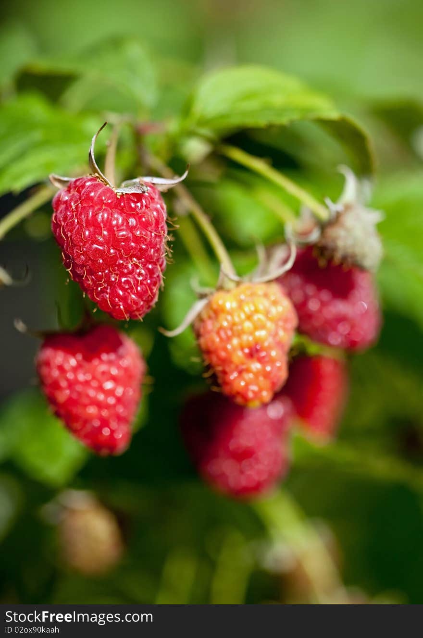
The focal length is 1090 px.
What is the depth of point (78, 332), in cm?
18.6
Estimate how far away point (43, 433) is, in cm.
25.2
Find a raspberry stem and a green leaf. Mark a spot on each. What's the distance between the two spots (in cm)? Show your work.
Raspberry stem: at (196, 215), depth: about 18.4 cm
Green leaf: at (267, 108), depth: about 18.7 cm
Difference in the image plane: about 2.2 cm
Depth difference = 18.7 - 18.4 = 0.3 cm
Distance = sqrt(difference in the image plane^2 + depth difference^2) = sqrt(2.2^2 + 0.3^2) = 2.2 cm
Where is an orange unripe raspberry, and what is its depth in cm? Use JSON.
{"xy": [247, 340], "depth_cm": 17.5}
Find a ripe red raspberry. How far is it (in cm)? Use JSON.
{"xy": [113, 244], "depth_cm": 15.9}
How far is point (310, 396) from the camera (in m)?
0.221
